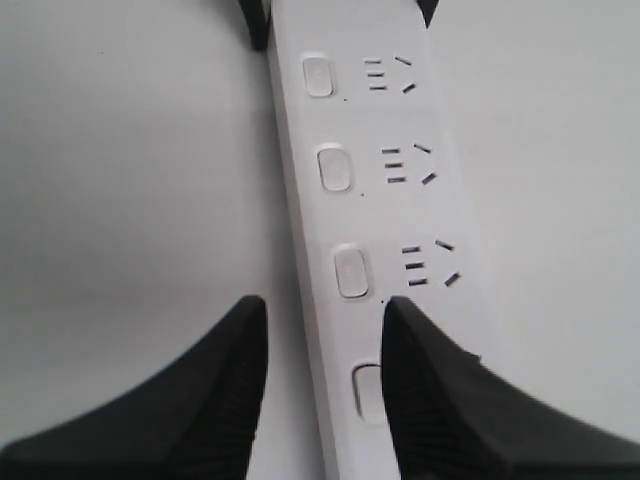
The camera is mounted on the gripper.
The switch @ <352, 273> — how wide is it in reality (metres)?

0.011 metres

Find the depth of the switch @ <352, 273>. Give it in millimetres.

181 millimetres

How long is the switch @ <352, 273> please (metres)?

0.018 metres

